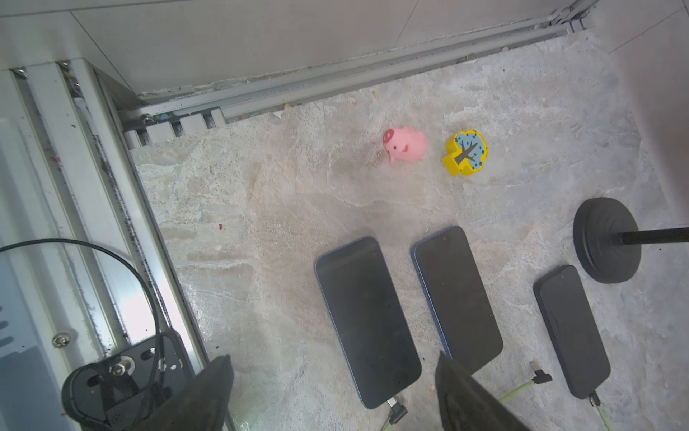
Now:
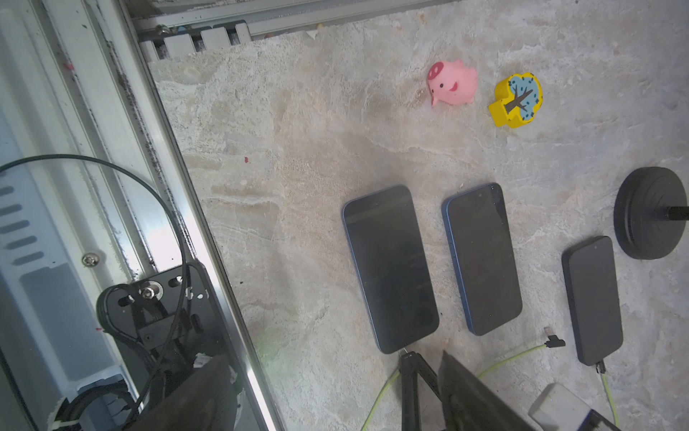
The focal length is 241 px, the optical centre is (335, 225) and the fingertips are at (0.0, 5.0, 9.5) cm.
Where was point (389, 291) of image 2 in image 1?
[366, 341]
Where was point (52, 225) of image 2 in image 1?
[25, 307]
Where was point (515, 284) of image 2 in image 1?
[492, 320]
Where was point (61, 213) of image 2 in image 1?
[35, 295]
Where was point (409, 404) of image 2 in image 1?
out of view
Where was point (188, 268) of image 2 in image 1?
[162, 338]
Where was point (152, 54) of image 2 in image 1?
[134, 142]
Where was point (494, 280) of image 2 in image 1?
[471, 318]
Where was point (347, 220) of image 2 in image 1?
[319, 273]
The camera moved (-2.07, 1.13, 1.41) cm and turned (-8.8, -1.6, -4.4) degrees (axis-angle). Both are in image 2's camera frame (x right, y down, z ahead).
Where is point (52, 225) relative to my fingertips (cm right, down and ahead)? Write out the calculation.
Same point in image 1: (25, 307)
Lens distortion: small, but non-square pixels can throw off triangulation
Depth ~ 16.5 cm
Right of the camera ~ -19.5 cm
Down from the camera ~ -0.1 cm
From the fingertips = (right, down, depth) - fingertips = (-19.5, -0.1, 16.5) - (0.0, 5.0, 9.5) = (-19.5, -5.1, 7.0) cm
If I closed now, would that point be between the fingertips? no
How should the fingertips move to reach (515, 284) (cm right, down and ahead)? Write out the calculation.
Same point in image 1: (492, 320)
Lens distortion: small
With the camera's turn undone = (492, 320) rotated by (8.8, 1.6, 4.4) degrees = (487, 292)
Shift in x = 487 - 515 = -28 px
Pixels from centre = 487 - 335 = 152 px
Depth = (focal length * move right - pixels from centre * move ahead) / shift = (241 * (-2.07) - 152 * 1.41) / (-28) = (-498.87 - 214.32) / (-28) = -713.19 / (-28) = 25.5 cm
Right of the camera ~ 19.2 cm
Down from the camera ~ 5.8 cm
From the fingertips = (right, down, depth) - fingertips = (19.2, 5.8, 25.5) - (0.0, 5.0, 9.5) = (19.2, 0.8, 16.0) cm
If I closed now, would that point be between the fingertips? no
